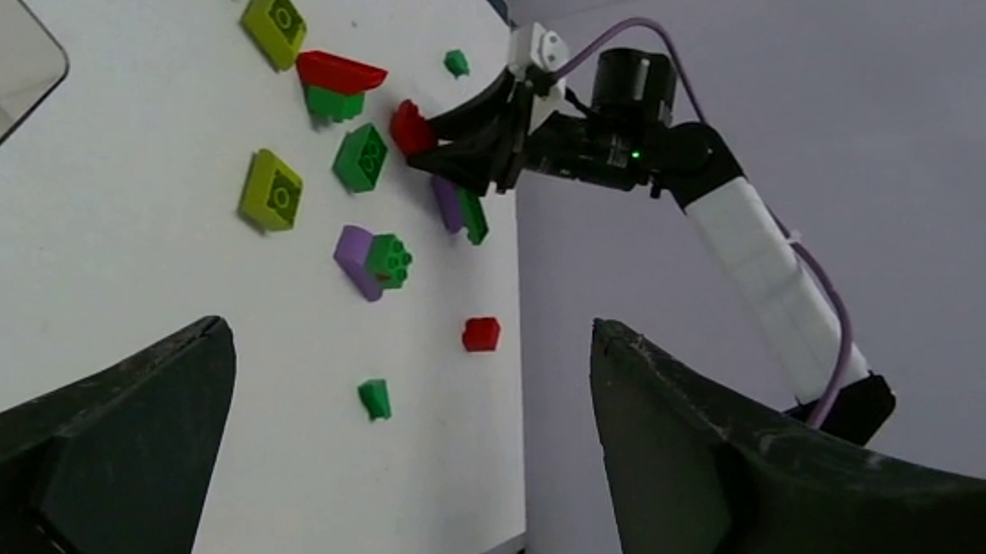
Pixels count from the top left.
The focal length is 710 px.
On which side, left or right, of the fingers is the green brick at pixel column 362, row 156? That's left.
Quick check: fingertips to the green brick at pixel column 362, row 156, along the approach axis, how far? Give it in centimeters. Something like 33.5 cm.
